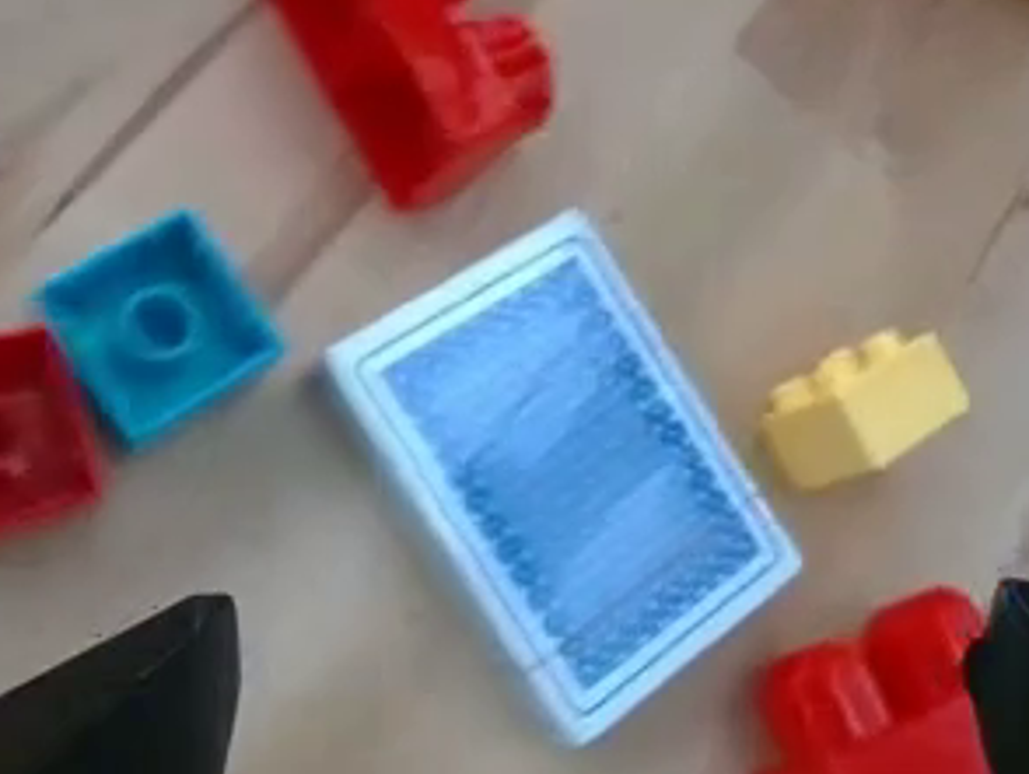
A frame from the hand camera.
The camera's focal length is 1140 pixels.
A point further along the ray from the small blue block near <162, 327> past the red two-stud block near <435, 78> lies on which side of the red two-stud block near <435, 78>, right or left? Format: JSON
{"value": "right"}
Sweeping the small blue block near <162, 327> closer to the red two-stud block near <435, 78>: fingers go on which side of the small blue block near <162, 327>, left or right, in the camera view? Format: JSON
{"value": "left"}
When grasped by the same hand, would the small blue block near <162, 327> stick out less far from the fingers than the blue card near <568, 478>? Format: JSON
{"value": "yes"}
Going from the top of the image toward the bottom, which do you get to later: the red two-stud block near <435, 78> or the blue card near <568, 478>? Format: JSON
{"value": "the blue card"}
